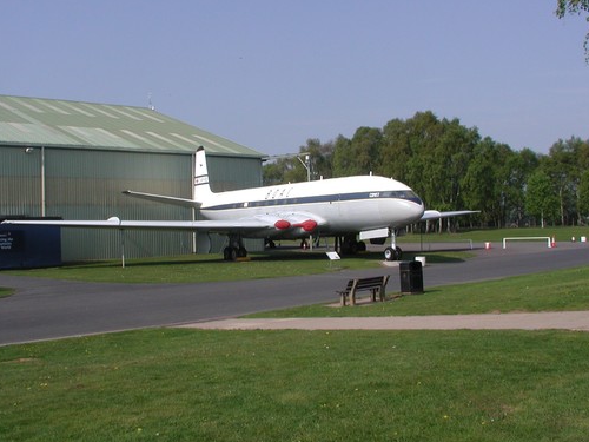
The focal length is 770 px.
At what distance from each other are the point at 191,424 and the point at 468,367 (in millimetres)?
3576

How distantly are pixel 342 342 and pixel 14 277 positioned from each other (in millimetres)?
25864

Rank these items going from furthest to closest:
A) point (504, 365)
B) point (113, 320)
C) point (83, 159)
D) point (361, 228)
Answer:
point (83, 159), point (361, 228), point (113, 320), point (504, 365)

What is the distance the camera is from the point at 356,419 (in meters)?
7.24

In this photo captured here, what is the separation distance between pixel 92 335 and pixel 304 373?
25.3 feet

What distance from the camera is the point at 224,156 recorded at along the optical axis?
55.5 meters

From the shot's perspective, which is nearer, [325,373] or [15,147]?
[325,373]

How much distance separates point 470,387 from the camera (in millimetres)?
8202

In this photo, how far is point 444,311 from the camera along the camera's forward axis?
16.5 meters

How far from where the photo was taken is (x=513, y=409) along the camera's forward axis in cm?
739

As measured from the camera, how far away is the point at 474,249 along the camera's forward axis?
49473 mm

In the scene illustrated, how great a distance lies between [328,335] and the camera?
13.3m

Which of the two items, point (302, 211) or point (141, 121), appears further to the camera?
point (141, 121)

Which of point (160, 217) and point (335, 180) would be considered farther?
point (160, 217)

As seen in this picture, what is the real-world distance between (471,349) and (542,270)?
21.4 meters

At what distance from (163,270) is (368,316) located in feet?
67.1

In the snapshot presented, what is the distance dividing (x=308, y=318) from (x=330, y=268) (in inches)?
699

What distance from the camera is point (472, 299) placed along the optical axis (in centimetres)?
1808

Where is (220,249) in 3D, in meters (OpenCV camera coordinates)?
(-5.11, 1.96, 53.52)

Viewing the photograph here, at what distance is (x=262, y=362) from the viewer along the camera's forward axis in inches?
414

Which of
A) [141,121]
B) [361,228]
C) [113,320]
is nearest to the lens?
[113,320]

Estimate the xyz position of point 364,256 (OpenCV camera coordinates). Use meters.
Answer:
(3.90, 1.96, 43.22)

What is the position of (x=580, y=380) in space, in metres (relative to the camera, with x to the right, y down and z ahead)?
(3.06, 1.70, 8.41)
